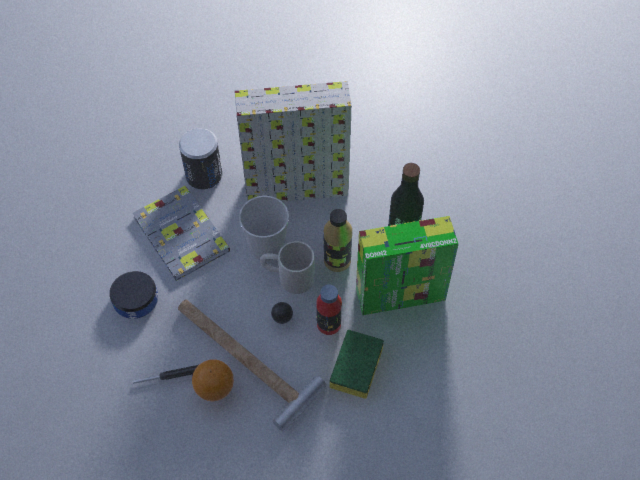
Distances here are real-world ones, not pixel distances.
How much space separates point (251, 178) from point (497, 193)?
1.607 ft

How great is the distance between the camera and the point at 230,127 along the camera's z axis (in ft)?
6.44

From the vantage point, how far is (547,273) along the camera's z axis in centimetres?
177.5

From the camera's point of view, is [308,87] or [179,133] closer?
[308,87]

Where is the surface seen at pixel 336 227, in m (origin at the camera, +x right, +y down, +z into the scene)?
(0.029, -0.022, 1.670)

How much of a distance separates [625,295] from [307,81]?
0.79 meters

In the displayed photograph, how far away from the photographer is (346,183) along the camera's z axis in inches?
72.21

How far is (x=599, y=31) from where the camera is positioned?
2.10 metres

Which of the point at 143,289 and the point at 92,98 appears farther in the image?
the point at 92,98

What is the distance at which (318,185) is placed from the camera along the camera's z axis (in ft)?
6.00

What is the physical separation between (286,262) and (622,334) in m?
0.63

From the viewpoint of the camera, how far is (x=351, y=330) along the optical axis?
5.512 ft

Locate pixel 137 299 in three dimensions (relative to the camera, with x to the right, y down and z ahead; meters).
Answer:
(-0.331, 0.108, 1.711)

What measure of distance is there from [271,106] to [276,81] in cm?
40.7

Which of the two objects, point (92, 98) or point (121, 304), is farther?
point (92, 98)

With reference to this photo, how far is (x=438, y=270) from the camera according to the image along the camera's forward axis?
1640mm

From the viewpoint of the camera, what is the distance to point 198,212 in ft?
6.01
